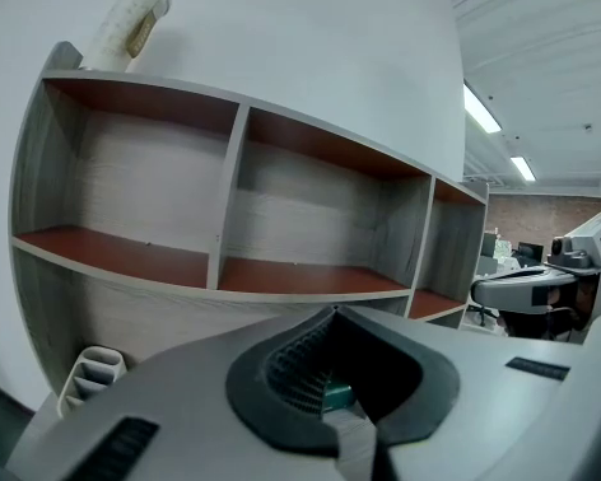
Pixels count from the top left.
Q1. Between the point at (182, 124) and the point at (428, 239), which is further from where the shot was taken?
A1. point at (428, 239)

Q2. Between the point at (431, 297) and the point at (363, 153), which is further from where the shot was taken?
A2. point at (431, 297)

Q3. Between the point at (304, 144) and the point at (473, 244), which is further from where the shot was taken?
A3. point at (473, 244)

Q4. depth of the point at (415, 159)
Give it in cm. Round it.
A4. 41

